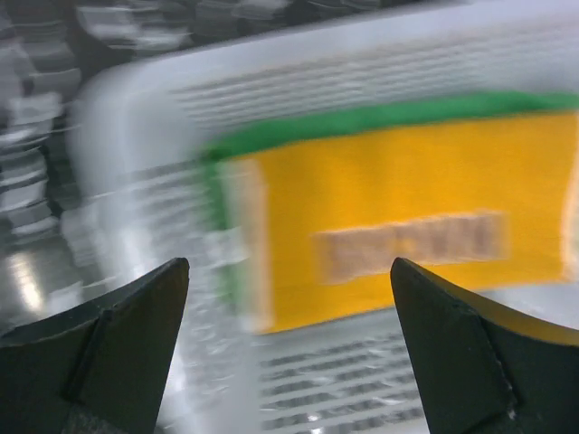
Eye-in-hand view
The distance from the camera to point <90, 213> is twenty-nine centimetres.
Of point <361, 42> and point <101, 259>, the one nearer the lens is point <361, 42>.
The distance from the camera to point <192, 41> is twenty-seven centimetres.
Relative to the camera, point <270, 271> sits at a depth of twenty-six centimetres.
